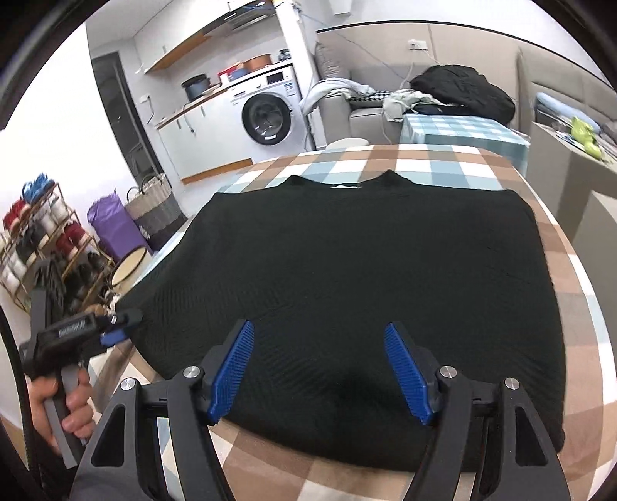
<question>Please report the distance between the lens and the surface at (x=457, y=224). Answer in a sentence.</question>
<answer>From the lens, the surface at (x=457, y=224) is about 8.8 inches away.</answer>
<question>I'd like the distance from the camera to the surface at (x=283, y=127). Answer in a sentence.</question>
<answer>The depth at the surface at (x=283, y=127) is 68.6 inches.</answer>
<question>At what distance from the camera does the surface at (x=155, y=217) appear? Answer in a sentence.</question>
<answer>The surface at (x=155, y=217) sits 50.9 inches from the camera.</answer>
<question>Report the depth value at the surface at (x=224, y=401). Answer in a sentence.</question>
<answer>The distance from the camera to the surface at (x=224, y=401) comes out to 2.7 inches.</answer>
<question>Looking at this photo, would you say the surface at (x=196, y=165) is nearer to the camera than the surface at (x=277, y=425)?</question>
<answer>No</answer>
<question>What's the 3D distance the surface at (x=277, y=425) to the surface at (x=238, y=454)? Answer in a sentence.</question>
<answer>A straight line from the surface at (x=277, y=425) to the surface at (x=238, y=454) would be 2.0 inches long.</answer>
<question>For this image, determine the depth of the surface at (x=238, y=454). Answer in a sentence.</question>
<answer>The surface at (x=238, y=454) is at a depth of 5.2 inches.</answer>
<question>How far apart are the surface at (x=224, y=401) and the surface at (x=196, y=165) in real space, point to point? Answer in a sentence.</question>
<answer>The actual distance between the surface at (x=224, y=401) and the surface at (x=196, y=165) is close to 116.6 inches.</answer>
